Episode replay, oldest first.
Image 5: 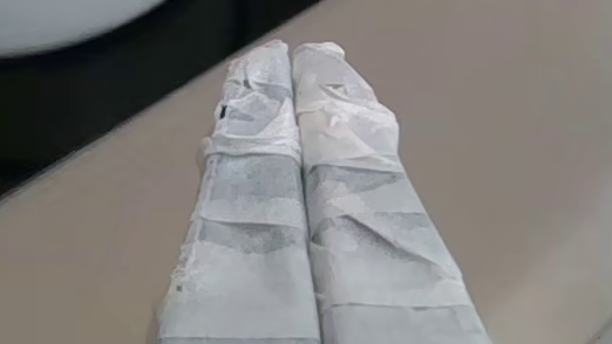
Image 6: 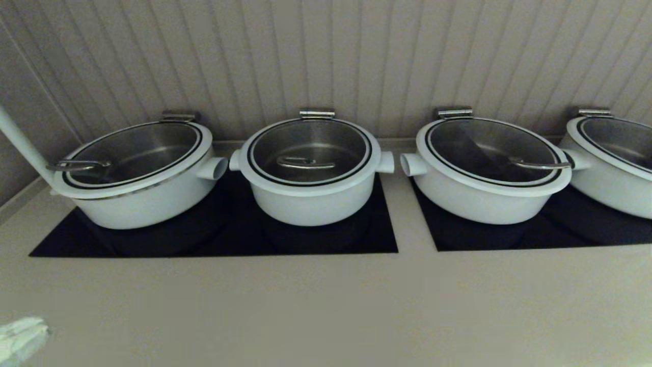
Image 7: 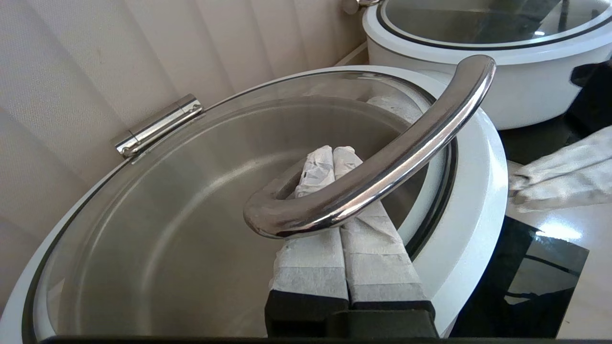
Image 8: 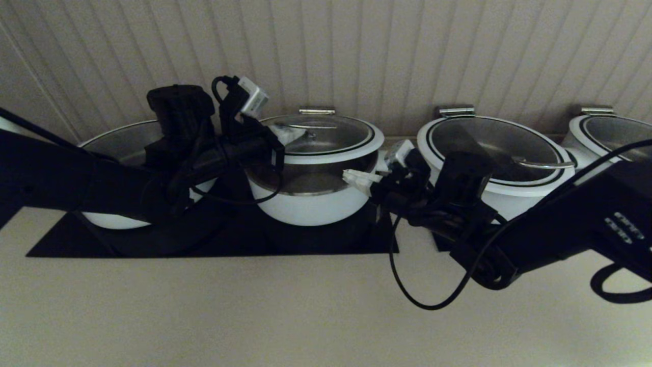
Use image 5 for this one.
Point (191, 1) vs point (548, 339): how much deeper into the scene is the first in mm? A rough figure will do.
144
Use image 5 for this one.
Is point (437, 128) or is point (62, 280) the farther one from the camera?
point (437, 128)
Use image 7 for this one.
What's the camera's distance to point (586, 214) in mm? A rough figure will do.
317
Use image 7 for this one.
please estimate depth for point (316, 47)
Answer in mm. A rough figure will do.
566
